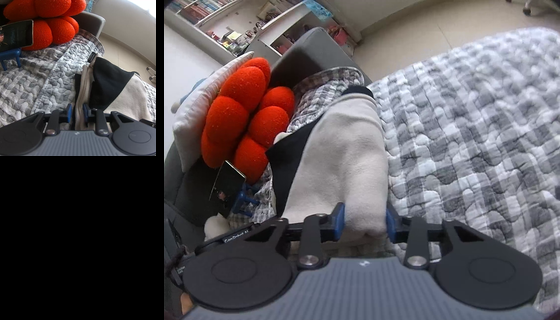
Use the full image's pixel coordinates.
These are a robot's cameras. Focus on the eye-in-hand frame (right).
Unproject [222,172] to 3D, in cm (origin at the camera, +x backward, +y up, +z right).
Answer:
(-35.8, -2.3, -34.9)

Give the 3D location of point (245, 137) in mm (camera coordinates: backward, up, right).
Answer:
(-433, 73, -327)

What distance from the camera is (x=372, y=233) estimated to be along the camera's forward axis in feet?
0.408

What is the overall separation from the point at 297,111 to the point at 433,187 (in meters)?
0.447

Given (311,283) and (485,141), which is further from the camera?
(485,141)

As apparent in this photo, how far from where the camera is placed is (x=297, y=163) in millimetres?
229

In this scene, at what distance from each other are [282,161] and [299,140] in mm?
41

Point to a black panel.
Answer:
(288, 158)

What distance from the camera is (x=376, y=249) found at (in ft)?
0.493

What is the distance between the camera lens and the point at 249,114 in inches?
16.80

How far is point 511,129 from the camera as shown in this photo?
124mm

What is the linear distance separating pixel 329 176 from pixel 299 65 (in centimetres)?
44.9

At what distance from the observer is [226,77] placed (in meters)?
0.412

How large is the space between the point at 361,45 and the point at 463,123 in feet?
5.981

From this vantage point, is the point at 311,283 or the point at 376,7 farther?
the point at 376,7

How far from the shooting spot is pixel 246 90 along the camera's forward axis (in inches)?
14.31

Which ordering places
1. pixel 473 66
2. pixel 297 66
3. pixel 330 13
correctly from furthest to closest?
pixel 330 13 > pixel 297 66 > pixel 473 66

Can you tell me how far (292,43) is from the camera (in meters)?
1.267
